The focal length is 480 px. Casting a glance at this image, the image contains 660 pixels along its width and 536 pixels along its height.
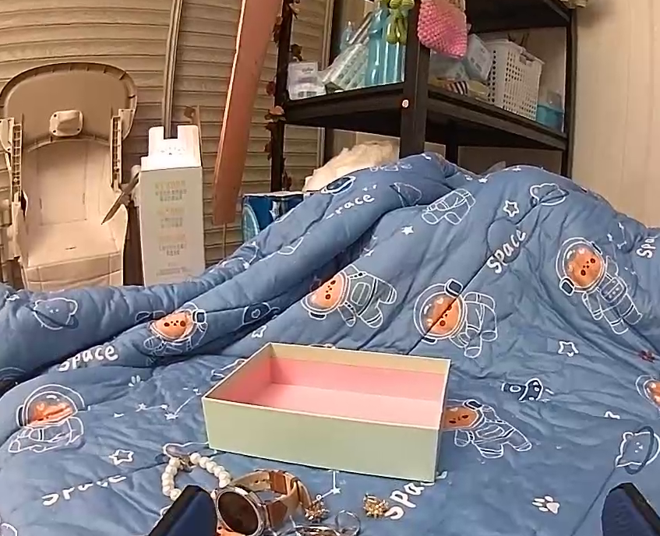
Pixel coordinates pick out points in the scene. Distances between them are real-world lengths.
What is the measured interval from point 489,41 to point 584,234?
82.2cm

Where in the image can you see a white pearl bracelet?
(188, 465)

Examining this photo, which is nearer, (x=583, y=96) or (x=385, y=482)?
(x=385, y=482)

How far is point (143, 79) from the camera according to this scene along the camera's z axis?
5.182 feet

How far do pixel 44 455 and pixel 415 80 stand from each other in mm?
865

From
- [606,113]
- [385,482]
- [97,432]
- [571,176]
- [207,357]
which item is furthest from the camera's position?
[571,176]

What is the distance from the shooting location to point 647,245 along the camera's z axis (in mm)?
571

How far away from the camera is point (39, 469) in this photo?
1.056 ft

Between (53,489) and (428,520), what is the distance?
29.1 centimetres

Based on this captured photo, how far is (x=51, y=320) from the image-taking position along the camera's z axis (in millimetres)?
478

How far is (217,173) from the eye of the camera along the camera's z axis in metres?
0.987

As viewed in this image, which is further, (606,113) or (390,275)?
(606,113)

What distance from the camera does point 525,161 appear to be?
5.002 feet

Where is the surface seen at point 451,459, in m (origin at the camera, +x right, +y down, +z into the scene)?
(0.100, 0.159, 0.368)

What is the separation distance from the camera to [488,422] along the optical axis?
16.87 inches

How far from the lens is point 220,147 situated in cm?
98.5

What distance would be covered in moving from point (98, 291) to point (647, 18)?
63.62 inches

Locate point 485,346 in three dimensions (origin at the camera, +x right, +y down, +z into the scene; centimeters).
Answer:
(18.7, 9.3, 55.4)
